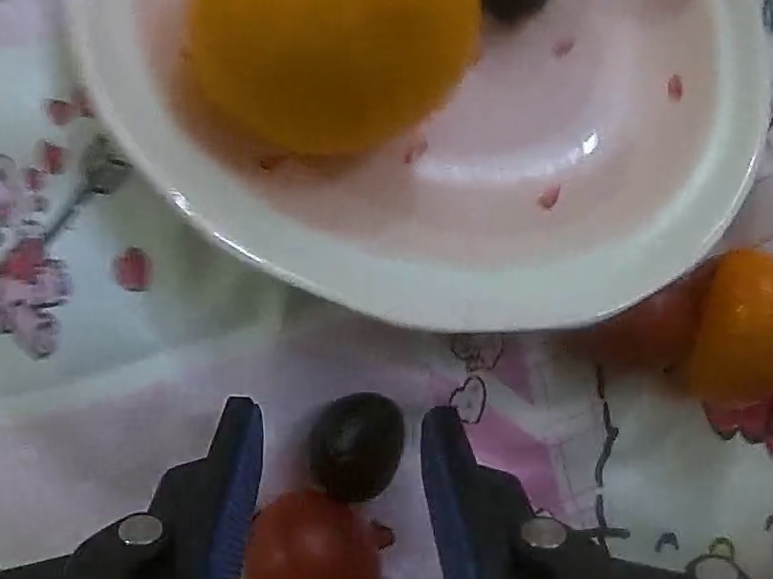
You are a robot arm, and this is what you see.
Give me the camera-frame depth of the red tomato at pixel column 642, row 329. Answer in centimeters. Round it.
Maybe 13 cm.
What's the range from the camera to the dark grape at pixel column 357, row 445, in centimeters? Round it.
It's about 12 cm away.
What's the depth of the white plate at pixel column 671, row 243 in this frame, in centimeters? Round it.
Looks like 13 cm.
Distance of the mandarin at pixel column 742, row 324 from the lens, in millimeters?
Around 120 mm.
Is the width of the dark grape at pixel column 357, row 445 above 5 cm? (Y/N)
N
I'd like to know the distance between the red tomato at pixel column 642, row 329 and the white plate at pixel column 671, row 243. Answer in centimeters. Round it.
Roughly 2 cm in a straight line.
